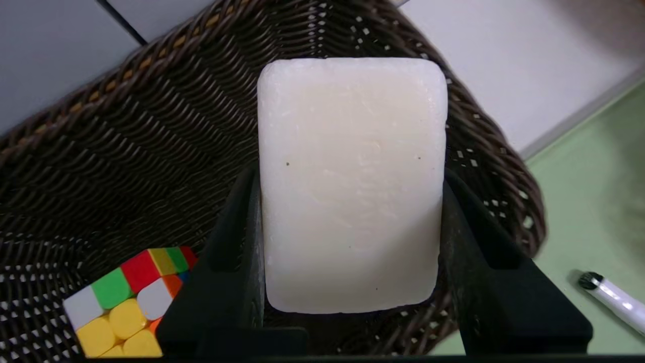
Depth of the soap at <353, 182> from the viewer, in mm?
approx. 110 millimeters
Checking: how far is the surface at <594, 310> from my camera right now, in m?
approx. 0.227 meters
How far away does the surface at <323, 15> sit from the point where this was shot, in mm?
approx. 190 millimeters
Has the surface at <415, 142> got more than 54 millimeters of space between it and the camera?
yep
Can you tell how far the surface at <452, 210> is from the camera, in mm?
approx. 106 millimeters
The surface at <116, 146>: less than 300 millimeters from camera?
yep
